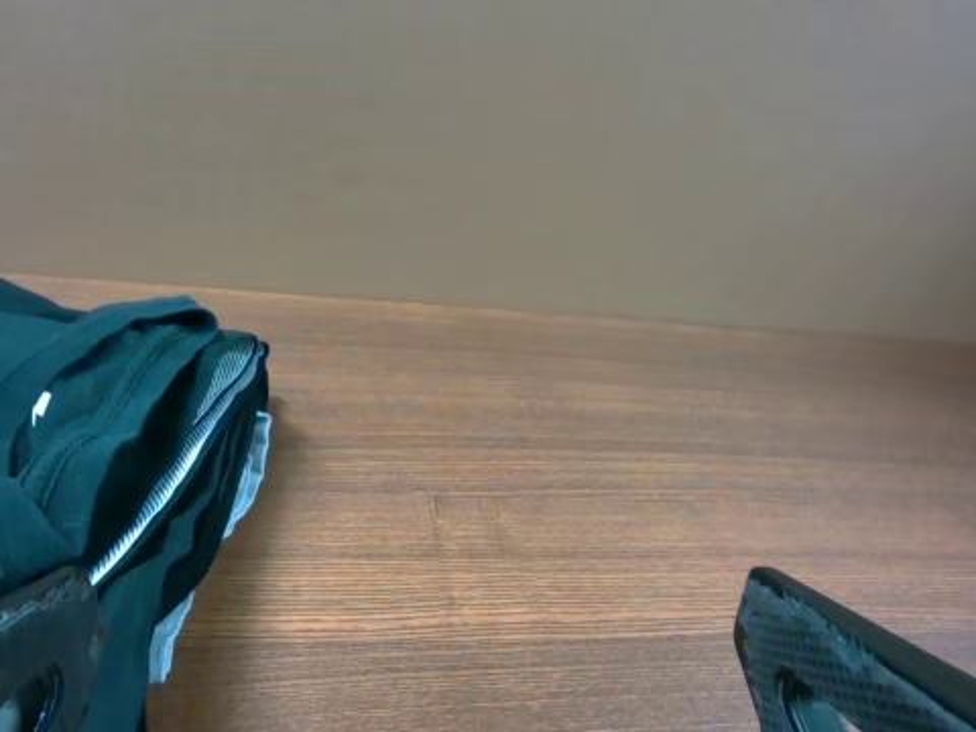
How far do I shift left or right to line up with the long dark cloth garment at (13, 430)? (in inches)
left: 6.3 in
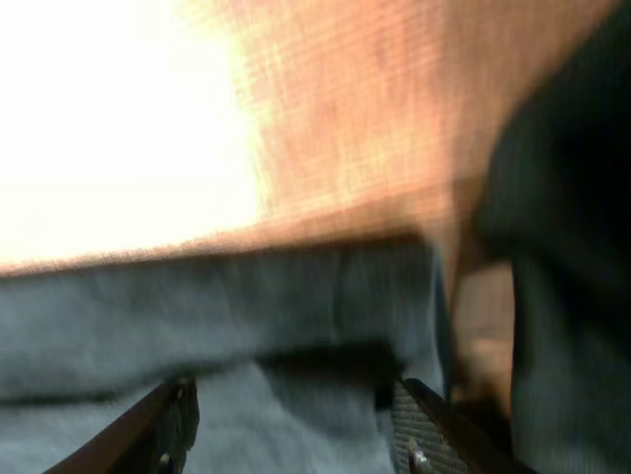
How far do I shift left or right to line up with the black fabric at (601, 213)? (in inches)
right: 2.1 in
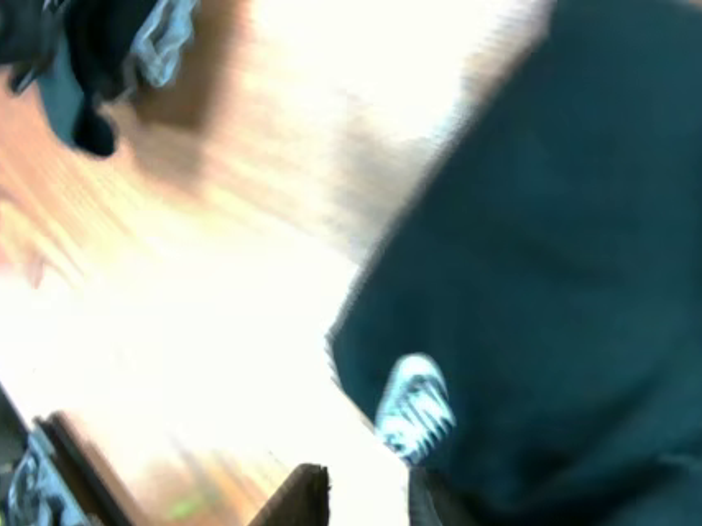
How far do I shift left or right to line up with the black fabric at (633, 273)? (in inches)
right: 3.0 in
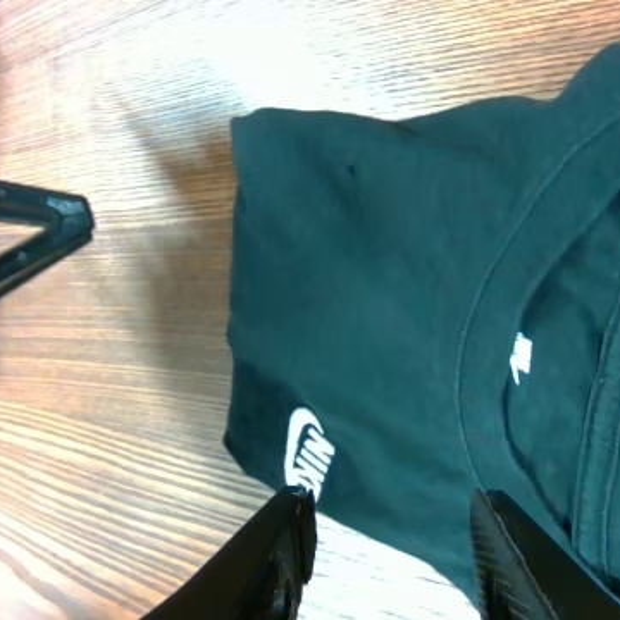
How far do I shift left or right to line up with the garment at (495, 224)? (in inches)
right: 1.4 in
